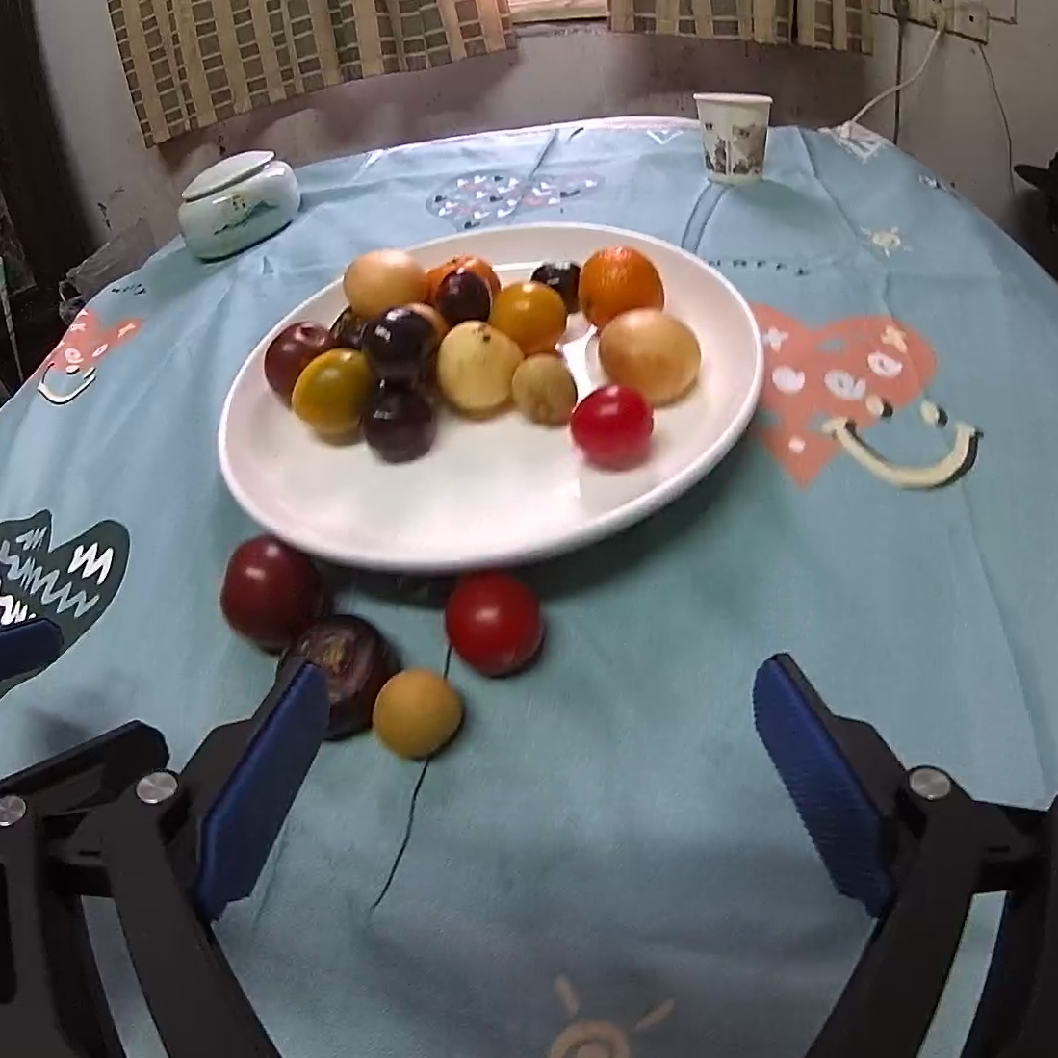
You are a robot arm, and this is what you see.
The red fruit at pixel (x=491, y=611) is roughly 0.030 meters across.
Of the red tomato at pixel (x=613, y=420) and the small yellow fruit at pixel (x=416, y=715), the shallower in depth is the small yellow fruit.
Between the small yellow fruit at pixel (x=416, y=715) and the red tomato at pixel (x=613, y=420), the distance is 0.128 meters.
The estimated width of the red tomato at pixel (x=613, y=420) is 0.031 meters.
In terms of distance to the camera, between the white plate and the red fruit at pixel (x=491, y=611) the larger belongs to the white plate.
